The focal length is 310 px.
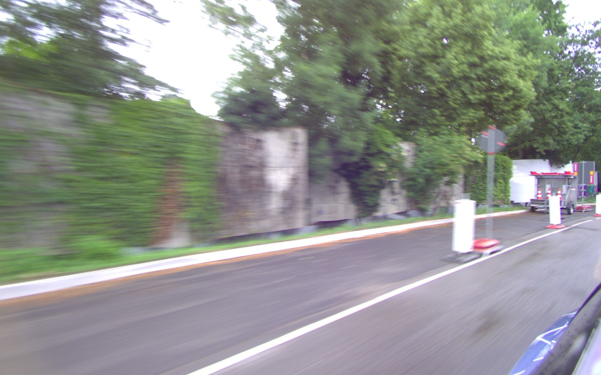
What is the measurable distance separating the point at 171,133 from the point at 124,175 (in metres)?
1.66

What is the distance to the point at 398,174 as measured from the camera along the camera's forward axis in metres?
14.2

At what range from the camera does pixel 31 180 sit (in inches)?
278

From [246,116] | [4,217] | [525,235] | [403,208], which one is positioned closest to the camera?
[4,217]

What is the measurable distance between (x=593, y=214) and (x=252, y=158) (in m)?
21.2

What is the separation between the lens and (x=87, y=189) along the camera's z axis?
7914 mm

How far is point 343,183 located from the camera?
15.7 metres

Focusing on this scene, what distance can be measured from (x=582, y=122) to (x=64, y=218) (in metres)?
36.7

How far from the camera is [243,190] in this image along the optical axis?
11.5 meters

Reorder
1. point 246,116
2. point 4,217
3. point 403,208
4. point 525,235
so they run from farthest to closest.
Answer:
point 403,208 > point 246,116 > point 525,235 > point 4,217

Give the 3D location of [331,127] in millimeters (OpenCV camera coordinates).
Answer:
(1185, -2212, 11832)

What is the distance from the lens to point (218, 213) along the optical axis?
1052 centimetres

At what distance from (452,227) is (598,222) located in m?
8.05

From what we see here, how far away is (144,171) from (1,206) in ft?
9.62

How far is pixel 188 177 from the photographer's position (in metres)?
8.31

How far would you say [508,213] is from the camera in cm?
1882

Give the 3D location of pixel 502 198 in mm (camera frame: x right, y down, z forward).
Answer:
(15614, 814, 24303)

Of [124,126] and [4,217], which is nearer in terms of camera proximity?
[4,217]

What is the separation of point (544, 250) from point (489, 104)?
13.8 metres

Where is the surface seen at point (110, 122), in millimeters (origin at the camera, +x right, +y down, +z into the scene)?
(-5085, -1676, 8285)

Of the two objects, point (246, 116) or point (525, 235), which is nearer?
point (525, 235)

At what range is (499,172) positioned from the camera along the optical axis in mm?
24007

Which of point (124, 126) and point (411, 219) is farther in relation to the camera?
point (411, 219)
